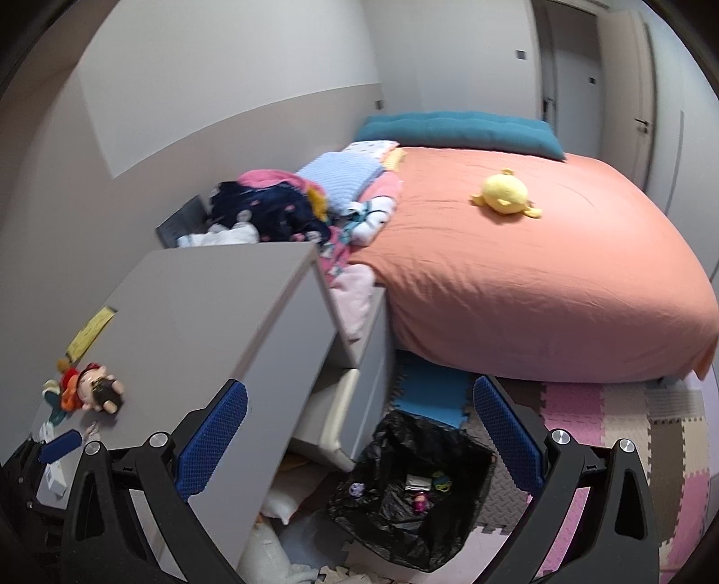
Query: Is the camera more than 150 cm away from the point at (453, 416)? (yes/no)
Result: No.
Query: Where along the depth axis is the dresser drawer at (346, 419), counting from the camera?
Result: 55.0 cm.
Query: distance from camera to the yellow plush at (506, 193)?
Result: 82.1 cm.
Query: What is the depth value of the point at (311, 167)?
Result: 95.3 cm.
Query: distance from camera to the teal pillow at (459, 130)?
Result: 143.0 cm.
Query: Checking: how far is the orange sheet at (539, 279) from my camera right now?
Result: 64.9 cm.
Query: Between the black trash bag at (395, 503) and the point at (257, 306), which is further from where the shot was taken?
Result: The black trash bag at (395, 503).
